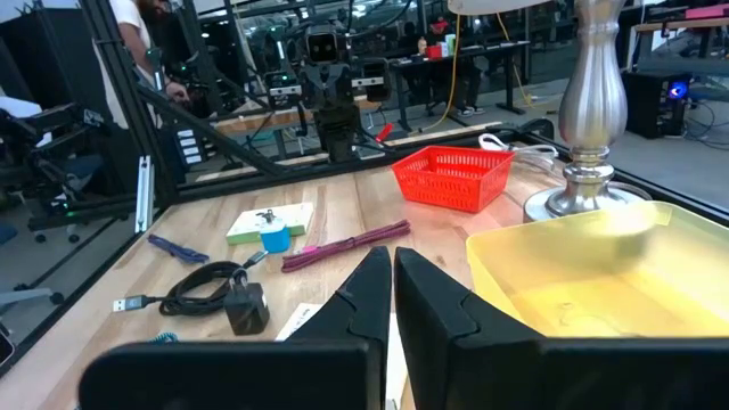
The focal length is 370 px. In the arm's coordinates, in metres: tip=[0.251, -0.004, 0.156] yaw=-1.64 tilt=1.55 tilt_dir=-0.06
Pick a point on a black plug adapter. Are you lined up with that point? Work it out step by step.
Black plug adapter: at (244, 302)
Going straight down, the gripper lands: below the picture
Gap right in the picture ≈ -0.146 m
Gap up in the picture ≈ 0.186 m
Picture right, in the arm's axes = (cos(yaw), sin(yaw)) = (cos(-1.64), sin(-1.64)) = (-0.069, -0.998)
Picture up, in the arm's axes = (-sin(yaw), cos(yaw)) = (0.998, -0.069)
Move = gap right · picture right + gap up · picture up = -0.146 · (-0.069, -0.998) + 0.186 · (0.998, -0.069) = (0.196, 0.133) m
New position = tip + move = (0.251, -0.004) + (0.196, 0.133) = (0.447, 0.129) m
Length of the move = √(0.196² + 0.133²) = 0.237 m
Lined up (within 0.02 m)? 0.237 ≥ 0.02, so no
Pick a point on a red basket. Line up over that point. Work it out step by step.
Red basket: at (449, 177)
Going straight down, the gripper lands: below the picture
Gap right in the picture ≈ 0.085 m
Gap up in the picture ≈ 0.383 m
Picture right, in the arm's axes = (cos(yaw), sin(yaw)) = (cos(-1.64), sin(-1.64)) = (-0.069, -0.998)
Picture up, in the arm's axes = (-sin(yaw), cos(yaw)) = (0.998, -0.069)
Move = gap right · picture right + gap up · picture up = 0.085 · (-0.069, -0.998) + 0.383 · (0.998, -0.069) = (0.376, -0.111) m
New position = tip + move = (0.251, -0.004) + (0.376, -0.111) = (0.627, -0.115) m
Length of the move = √(0.376² + (-0.111)²) = 0.392 m
Already lined up (within 0.02 m)? 0.392 ≥ 0.02, so no
